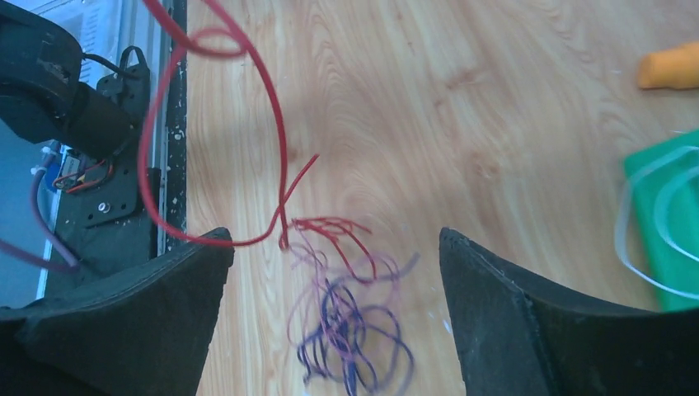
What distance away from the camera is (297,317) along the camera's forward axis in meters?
0.28

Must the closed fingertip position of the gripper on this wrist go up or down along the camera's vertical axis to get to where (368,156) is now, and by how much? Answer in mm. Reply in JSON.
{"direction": "up", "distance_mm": 53}

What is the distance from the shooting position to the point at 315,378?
260mm

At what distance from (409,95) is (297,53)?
13.7 centimetres

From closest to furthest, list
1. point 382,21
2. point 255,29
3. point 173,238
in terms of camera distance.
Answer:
1. point 173,238
2. point 382,21
3. point 255,29

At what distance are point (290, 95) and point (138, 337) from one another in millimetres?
311

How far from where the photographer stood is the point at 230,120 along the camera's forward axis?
0.37m

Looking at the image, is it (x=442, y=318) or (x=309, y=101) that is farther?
(x=309, y=101)

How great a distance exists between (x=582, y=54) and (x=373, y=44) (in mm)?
186

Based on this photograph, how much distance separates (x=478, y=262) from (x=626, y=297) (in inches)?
7.78

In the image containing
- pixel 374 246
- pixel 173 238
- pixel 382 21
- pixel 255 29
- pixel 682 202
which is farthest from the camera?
pixel 255 29

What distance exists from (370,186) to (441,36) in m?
0.17

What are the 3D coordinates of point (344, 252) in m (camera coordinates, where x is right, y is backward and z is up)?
(-0.001, -0.288, -0.046)

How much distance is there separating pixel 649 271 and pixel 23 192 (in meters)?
0.60

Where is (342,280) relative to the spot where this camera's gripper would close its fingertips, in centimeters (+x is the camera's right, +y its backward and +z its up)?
(0.3, -13.1, -4.9)

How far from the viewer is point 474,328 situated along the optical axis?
103 millimetres

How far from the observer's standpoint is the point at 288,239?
12.03 inches

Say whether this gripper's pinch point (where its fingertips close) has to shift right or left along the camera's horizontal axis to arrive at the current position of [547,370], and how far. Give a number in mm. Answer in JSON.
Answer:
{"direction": "right", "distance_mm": 43}

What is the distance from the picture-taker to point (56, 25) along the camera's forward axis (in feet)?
0.98

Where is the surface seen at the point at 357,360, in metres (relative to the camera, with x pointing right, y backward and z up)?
(0.008, -0.256, -0.120)

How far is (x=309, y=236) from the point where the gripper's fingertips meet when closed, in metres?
0.15

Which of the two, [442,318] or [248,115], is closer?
[442,318]

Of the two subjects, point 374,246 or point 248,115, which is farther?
point 248,115

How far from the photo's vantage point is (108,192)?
0.36 m

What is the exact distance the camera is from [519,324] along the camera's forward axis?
75mm

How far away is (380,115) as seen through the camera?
0.33 m

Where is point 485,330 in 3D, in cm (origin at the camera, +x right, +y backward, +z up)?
(3.7, -9.5, -3.6)
